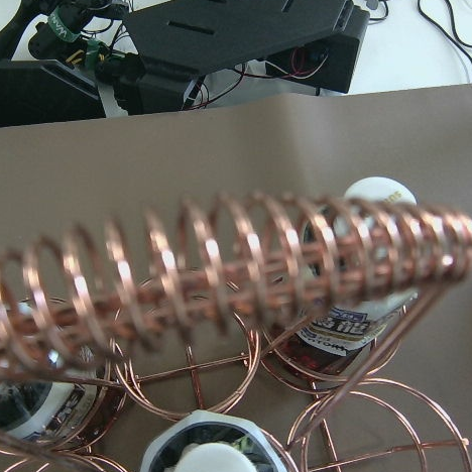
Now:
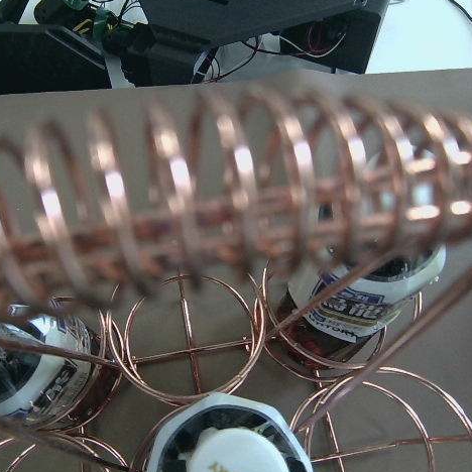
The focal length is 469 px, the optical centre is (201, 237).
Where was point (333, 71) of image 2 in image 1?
[317, 91]
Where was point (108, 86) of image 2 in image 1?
[102, 115]
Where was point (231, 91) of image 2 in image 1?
[220, 116]
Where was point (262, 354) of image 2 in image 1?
[259, 369]
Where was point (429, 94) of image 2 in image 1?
[409, 112]
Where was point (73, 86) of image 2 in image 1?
[68, 116]
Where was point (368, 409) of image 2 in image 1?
[363, 418]
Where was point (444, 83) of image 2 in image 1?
[423, 101]
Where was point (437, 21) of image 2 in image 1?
[415, 39]
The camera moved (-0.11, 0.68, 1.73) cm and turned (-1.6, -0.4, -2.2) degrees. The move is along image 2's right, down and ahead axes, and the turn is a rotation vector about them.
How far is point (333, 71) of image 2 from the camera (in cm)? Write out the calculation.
Match in image 1: (317, 91)
Lens distortion: small
With the camera's turn undone = (317, 91) rotated by (1.6, 0.4, 2.2) degrees = (327, 81)
Parallax in y = 81 - 71 = 10 px
Pixels from centre = 81 - 237 = -156 px
Depth = (focal length · move down - pixels from centre · move ahead) / parallax = (469 · 0.68 - (-156) · 1.73) / 10 = (318.92 - (-269.88)) / 10 = 588.8 / 10 = 58.9 cm
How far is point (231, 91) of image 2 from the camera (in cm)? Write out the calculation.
Match in image 1: (220, 116)
Lens distortion: small
With the camera's turn undone = (220, 116) rotated by (1.6, 0.4, 2.2) degrees = (228, 103)
Parallax in y = 103 - 91 = 12 px
Pixels from centre = 103 - 237 = -134 px
Depth = (focal length · move down - pixels from centre · move ahead) / parallax = (469 · 0.68 - (-134) · 1.73) / 12 = (318.92 - (-231.82)) / 12 = 550.74 / 12 = 45.9 cm
